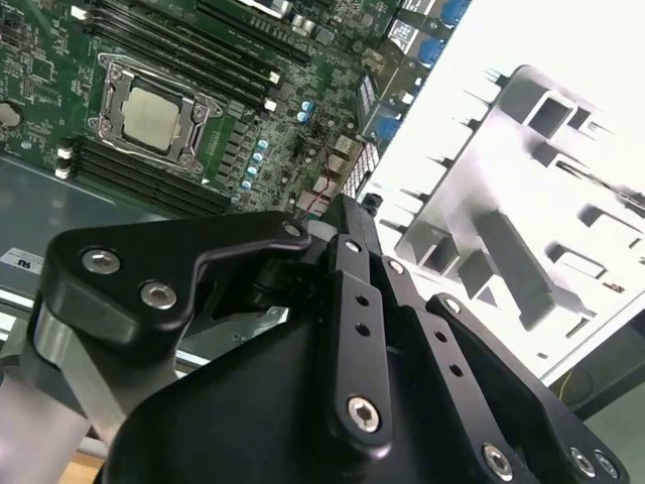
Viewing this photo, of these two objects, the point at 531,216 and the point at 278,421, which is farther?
the point at 531,216

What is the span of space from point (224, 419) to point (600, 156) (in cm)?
40.0

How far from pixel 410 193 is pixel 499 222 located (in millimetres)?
86

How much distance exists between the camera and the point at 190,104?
32.1cm

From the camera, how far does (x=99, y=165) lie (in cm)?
35.6

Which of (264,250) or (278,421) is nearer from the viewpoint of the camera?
(278,421)

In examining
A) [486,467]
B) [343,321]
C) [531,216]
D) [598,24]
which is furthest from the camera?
[531,216]

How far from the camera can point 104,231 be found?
8.1 cm

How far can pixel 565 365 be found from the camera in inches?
19.68

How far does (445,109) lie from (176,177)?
26.3 centimetres

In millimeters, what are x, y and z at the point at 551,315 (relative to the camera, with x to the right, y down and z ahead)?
(155, 51, 267)

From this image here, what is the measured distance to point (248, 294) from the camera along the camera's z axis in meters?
0.110

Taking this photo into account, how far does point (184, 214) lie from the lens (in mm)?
382

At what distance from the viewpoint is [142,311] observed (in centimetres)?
6.9

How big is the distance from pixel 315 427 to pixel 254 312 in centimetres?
5.2

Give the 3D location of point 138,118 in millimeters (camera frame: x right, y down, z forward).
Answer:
(-151, -99, 328)

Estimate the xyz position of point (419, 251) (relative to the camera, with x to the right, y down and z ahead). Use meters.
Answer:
(0.094, 0.012, 0.380)

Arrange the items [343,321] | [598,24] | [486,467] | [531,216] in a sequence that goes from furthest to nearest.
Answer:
[531,216], [598,24], [343,321], [486,467]

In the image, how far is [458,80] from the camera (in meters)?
0.168

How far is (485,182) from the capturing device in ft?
1.207

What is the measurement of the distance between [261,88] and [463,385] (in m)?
0.289

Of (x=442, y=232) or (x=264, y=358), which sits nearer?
(x=264, y=358)

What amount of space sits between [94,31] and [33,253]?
0.171m
